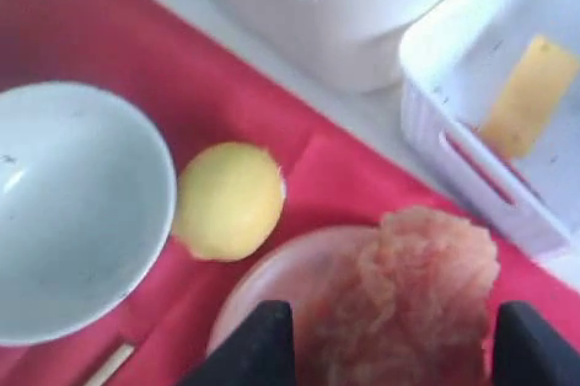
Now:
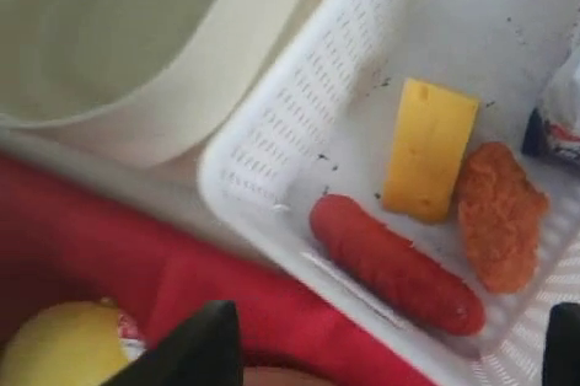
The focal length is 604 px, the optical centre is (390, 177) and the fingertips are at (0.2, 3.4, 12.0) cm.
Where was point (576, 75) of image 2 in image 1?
out of view
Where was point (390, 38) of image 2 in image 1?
[511, 11]
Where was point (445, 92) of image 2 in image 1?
[560, 49]
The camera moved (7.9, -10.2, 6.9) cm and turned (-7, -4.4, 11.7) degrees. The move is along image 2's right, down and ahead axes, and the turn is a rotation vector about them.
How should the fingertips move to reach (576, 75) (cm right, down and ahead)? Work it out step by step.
Match in image 1: out of view, so can't triangulate
Depth ~ 20.8 cm
Right of the camera = (x - centre x) * depth / focal length = (576 - 390) * 20.8 / 604 = 6.4 cm
Down from the camera = (y - centre y) * depth / focal length = (75 - 177) * 20.8 / 604 = -3.5 cm
From the fingertips = (right, down, depth) - fingertips = (6.4, -3.5, 20.8) - (0.2, 3.4, 12.0) = (6.2, -6.9, 8.8) cm
Between the fingers? no
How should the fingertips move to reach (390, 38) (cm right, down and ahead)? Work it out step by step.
Match in image 1: (511, 11)
Lens distortion: small
With the camera's turn undone = (511, 11) rotated by (7, 4.4, -11.7) degrees = (520, -102)
Shift in y = -102 - 38 = -140 px
Pixels from centre = -102 - 177 = -279 px
Depth = (focal length * move down - pixels from centre * move ahead) / shift = (604 * (-10.2) - (-279) * 6.9) / (-140) = (-6160.8 - (-1925.1)) / (-140) = -4235.7 / (-140) = 30.3 cm
Right of the camera = (x - centre x) * depth / focal length = (390 - 390) * 30.3 / 604 = 0.0 cm
Down from the camera = (y - centre y) * depth / focal length = (38 - 177) * 30.3 / 604 = -7.0 cm
From the fingertips = (right, down, depth) - fingertips = (0.0, -7.0, 30.3) - (0.2, 3.4, 12.0) = (-0.2, -10.4, 18.3) cm
Between the fingers? no
